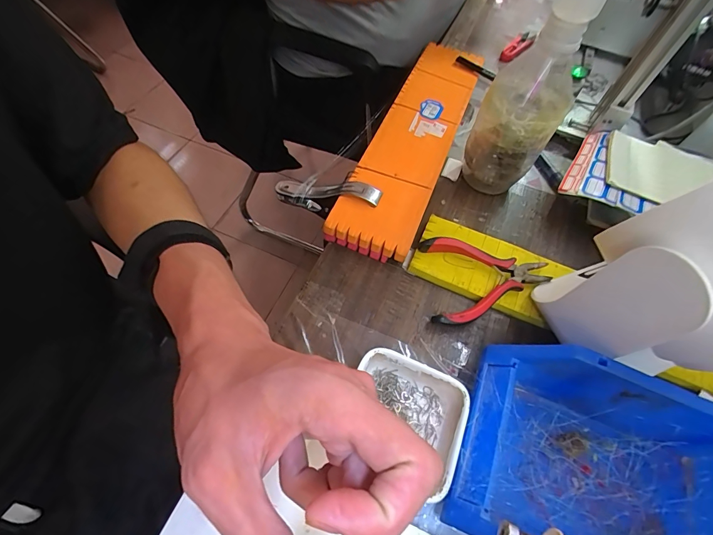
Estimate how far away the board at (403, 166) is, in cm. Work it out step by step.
Edges: (445, 46), (361, 254)
Actual size ≈ 26.9 cm
Size in pixels = √((445 − 361)² + (254 − 46)²) = 224 px
Focal length ≈ 370 px
Depth = focal length × actual size / size in pixels = 370 × 26.9 / 224 = 44.4 cm
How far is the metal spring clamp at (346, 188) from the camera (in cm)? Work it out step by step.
Edges: (275, 192), (382, 194)
Actual size ≈ 11.1 cm
Size in pixels = √((382 − 275)² + (194 − 192)²) = 107 px
Depth = focal length × actual size / size in pixels = 370 × 11.1 / 107 = 38.4 cm
